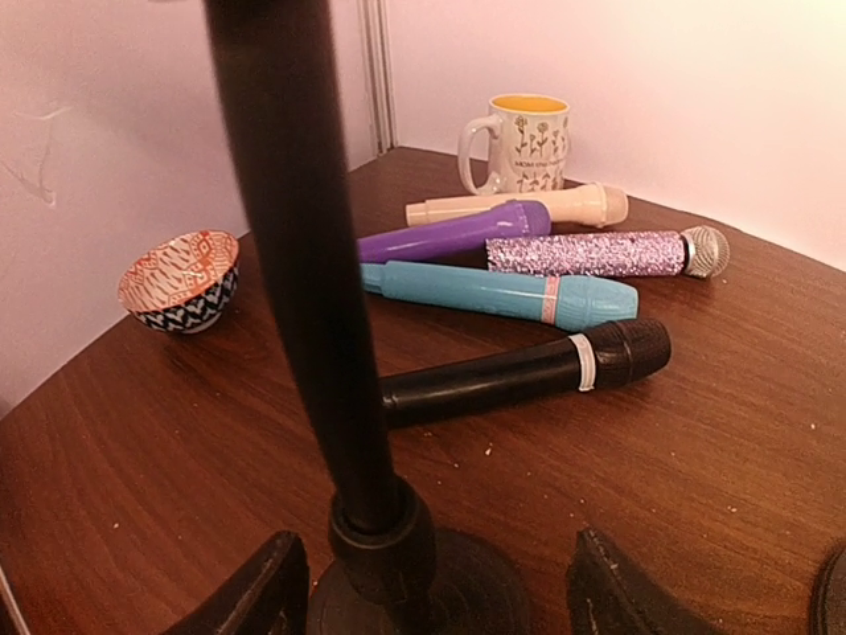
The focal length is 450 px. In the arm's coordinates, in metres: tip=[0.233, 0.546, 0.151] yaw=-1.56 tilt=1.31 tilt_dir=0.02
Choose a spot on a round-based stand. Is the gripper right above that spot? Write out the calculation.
Round-based stand: at (477, 594)
Going straight down, the gripper lands at: (436, 555)
Offset right in the picture ≈ 0.011 m
Offset up in the picture ≈ 0.023 m (as if seen from straight overhead; perspective puts the point's pixel below the landing spot)
Picture right, in the arm's axes = (cos(yaw), sin(yaw)) = (cos(-1.56), sin(-1.56)) = (0.011, -1.000)
Picture up, in the arm's axes = (-sin(yaw), cos(yaw)) = (1.000, 0.011)
Move = offset right × picture right + offset up × picture up = 0.011 × (0.011, -1.000) + 0.023 × (1.000, 0.011) = (0.023, -0.011) m
New position = tip + move = (0.233, 0.546) + (0.023, -0.011) = (0.256, 0.535) m
Length of the move = √(0.023² + (-0.011)²) = 0.025 m
Lined up (within 0.02 m)? 0.025 ≥ 0.02, so no
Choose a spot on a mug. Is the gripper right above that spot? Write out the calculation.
Mug: at (524, 125)
Going straight down, the gripper lands at: (436, 555)
Offset right in the picture ≈ 0.093 m
Offset up in the picture ≈ 0.401 m
Picture right, in the arm's axes = (cos(yaw), sin(yaw)) = (cos(-1.56), sin(-1.56)) = (0.011, -1.000)
Picture up, in the arm's axes = (-sin(yaw), cos(yaw)) = (1.000, 0.011)
Move = offset right × picture right + offset up × picture up = 0.093 × (0.011, -1.000) + 0.401 × (1.000, 0.011) = (0.402, -0.089) m
New position = tip + move = (0.233, 0.546) + (0.402, -0.089) = (0.635, 0.457) m
Length of the move = √(0.402² + (-0.089)²) = 0.412 m
Lined up (within 0.02 m)? 0.412 ≥ 0.02, so no
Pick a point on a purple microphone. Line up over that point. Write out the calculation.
Purple microphone: at (516, 218)
Going straight down, the gripper lands at: (436, 555)
Offset right in the picture ≈ 0.072 m
Offset up in the picture ≈ 0.326 m
Picture right, in the arm's axes = (cos(yaw), sin(yaw)) = (cos(-1.56), sin(-1.56)) = (0.011, -1.000)
Picture up, in the arm's axes = (-sin(yaw), cos(yaw)) = (1.000, 0.011)
Move = offset right × picture right + offset up × picture up = 0.072 × (0.011, -1.000) + 0.326 × (1.000, 0.011) = (0.327, -0.068) m
New position = tip + move = (0.233, 0.546) + (0.327, -0.068) = (0.560, 0.478) m
Length of the move = √(0.327² + (-0.068)²) = 0.334 m
Lined up before the move (within 0.02 m)? 0.334 ≥ 0.02, so no
